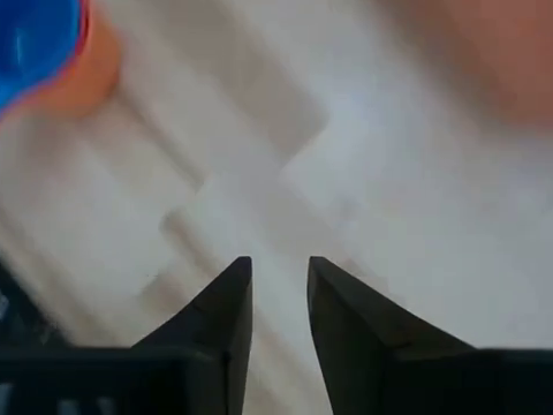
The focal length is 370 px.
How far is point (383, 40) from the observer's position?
26.5 centimetres

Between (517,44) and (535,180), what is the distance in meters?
0.093

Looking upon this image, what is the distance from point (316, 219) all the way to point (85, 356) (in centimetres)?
22.1

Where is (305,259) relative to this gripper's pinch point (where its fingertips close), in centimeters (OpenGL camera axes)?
(1.7, -1.5, -13.8)

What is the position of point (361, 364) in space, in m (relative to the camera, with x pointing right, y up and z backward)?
(0.015, -0.029, -0.069)

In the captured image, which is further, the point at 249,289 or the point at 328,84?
the point at 328,84

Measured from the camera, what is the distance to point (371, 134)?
259mm

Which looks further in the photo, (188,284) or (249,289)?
(188,284)

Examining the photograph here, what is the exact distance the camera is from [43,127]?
253 millimetres

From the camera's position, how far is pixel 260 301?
24.3 centimetres

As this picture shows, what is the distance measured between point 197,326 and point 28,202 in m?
0.245

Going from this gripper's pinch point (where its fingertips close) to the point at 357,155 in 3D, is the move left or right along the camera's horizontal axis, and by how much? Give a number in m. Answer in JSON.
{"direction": "right", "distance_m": 0.052}

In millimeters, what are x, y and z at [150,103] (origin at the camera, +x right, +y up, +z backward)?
(-89, 73, -257)

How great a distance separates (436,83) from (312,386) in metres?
0.216

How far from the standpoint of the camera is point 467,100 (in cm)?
26.1

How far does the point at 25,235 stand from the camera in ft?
0.803

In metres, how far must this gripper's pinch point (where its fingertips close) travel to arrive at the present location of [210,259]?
0.144

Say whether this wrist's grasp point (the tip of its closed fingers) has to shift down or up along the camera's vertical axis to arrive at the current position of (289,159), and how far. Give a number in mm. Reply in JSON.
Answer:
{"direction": "up", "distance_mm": 52}

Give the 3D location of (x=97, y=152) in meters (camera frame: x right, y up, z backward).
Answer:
(-0.126, 0.038, -0.252)

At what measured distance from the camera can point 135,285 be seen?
0.795 feet

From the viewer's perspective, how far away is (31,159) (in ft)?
0.822

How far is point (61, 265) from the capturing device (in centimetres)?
24.3

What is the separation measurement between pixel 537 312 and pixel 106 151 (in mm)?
305

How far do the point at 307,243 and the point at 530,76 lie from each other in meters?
0.187
